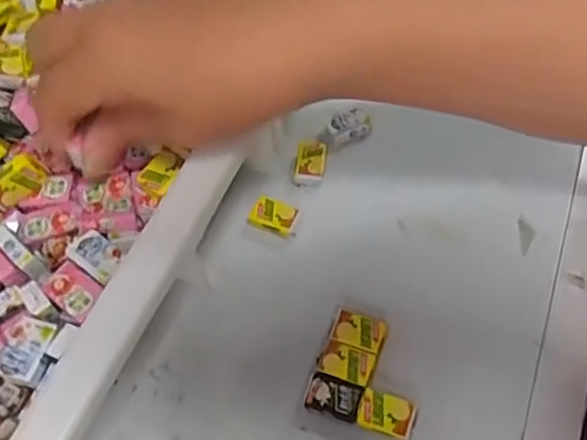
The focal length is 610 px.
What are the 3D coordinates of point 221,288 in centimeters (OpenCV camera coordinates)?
(-3.8, 3.6, 32.3)

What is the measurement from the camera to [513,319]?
1.001ft

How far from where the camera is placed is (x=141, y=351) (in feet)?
1.022

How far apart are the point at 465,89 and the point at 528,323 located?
0.125m

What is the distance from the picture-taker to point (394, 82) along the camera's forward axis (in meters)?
0.253

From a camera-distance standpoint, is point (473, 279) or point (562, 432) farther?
point (473, 279)

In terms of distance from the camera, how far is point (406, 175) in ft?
1.153

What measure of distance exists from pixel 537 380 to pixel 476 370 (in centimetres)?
2.9

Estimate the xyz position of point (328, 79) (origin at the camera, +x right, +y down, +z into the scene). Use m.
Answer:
(0.014, -0.056, 0.242)

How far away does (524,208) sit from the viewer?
334 mm

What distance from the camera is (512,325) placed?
11.94 inches

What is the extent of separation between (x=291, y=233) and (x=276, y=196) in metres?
0.027

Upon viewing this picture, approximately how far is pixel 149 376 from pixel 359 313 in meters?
0.109

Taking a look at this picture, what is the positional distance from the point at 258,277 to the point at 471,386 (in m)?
0.120

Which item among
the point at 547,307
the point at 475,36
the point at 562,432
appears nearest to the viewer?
the point at 475,36

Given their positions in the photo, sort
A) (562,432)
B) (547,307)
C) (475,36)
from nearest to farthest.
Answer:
(475,36)
(562,432)
(547,307)

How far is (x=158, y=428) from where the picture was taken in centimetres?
29.5

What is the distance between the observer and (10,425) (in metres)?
0.245

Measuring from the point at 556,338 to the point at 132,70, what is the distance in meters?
0.232

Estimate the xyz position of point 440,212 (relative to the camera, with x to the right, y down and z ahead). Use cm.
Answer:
(8.3, -0.4, 34.0)

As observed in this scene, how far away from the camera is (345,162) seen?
356mm

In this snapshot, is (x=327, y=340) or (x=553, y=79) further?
(x=327, y=340)

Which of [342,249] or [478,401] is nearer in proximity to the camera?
[478,401]
